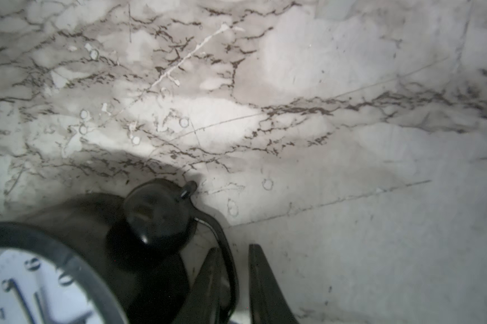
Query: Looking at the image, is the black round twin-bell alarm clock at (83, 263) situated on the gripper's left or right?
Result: I'd say left.
